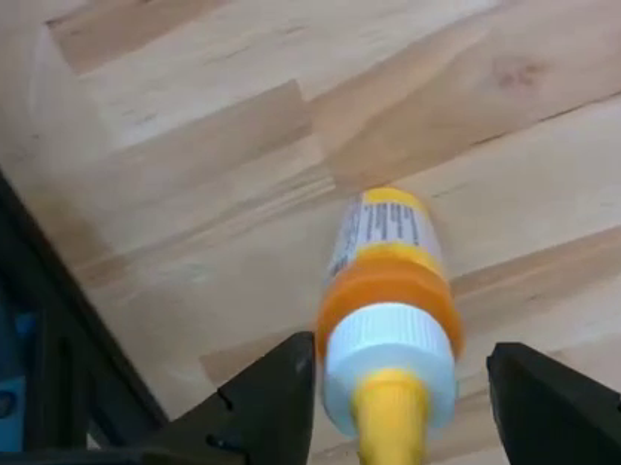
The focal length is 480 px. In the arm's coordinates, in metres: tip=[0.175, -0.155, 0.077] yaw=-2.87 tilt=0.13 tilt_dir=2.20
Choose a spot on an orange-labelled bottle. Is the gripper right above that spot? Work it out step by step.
Orange-labelled bottle: pixel (387, 320)
Where the gripper would land: (408, 356)
Offset right in the picture: about -0.005 m
Offset up in the picture: about 0.014 m
Picture right, in the arm's axes = (cos(yaw), sin(yaw)) = (cos(-2.87), sin(-2.87)) = (-0.963, -0.268)
Picture up, in the arm's axes = (-sin(yaw), cos(yaw)) = (0.268, -0.963)
Move = offset right * picture right + offset up * picture up = -0.005 * (-0.963, -0.268) + 0.014 * (0.268, -0.963) = (0.009, -0.012) m
Target = tip + move = (0.175, -0.155) + (0.009, -0.012) = (0.184, -0.167) m
Distance to move = sqrt(0.009^2 + (-0.012)^2) = 0.015 m
Lined up (within 0.02 m)? 0.015 < 0.02, so yes
